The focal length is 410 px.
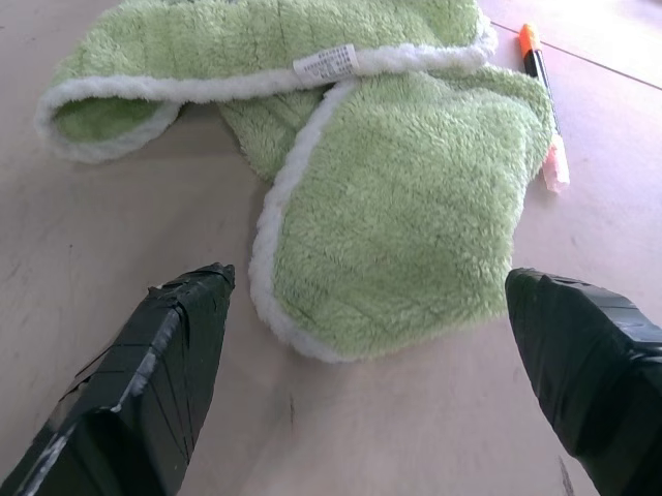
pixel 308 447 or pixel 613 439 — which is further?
pixel 308 447

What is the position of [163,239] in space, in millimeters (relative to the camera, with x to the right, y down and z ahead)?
(-58, -3, 146)

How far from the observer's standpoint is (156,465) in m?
0.061

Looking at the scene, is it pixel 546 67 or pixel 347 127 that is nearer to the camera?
pixel 347 127

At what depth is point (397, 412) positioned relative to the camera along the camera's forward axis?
4.92 inches

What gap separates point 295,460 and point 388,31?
0.150 m

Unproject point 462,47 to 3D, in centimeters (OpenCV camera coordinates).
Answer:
(5.3, -7.7, 15.5)

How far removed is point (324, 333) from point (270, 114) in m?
0.094

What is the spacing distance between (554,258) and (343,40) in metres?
0.121

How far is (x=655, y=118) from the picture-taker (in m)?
0.234

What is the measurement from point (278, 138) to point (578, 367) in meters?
0.131

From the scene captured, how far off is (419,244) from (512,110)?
0.073m

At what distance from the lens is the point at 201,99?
150 millimetres

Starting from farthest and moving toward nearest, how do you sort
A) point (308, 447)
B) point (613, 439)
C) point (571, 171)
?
point (571, 171), point (308, 447), point (613, 439)

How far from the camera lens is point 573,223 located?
18.1 centimetres

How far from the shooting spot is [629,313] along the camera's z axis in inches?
2.65

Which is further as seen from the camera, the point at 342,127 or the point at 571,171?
the point at 571,171

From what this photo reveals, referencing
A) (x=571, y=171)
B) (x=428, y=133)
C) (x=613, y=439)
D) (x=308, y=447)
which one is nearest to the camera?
(x=613, y=439)

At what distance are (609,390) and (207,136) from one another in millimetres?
161

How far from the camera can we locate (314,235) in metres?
0.133

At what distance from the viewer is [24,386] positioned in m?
0.116

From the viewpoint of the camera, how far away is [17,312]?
127mm

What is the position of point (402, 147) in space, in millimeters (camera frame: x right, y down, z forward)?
(27, -34, 140)
